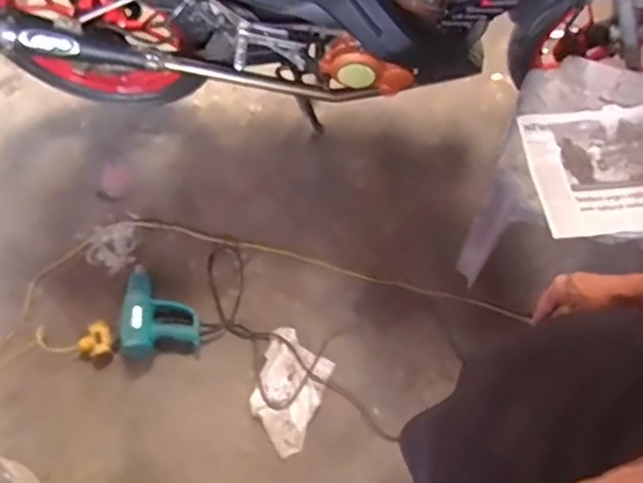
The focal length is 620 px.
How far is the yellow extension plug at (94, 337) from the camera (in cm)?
155.2
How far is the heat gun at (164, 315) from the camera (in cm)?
155.9
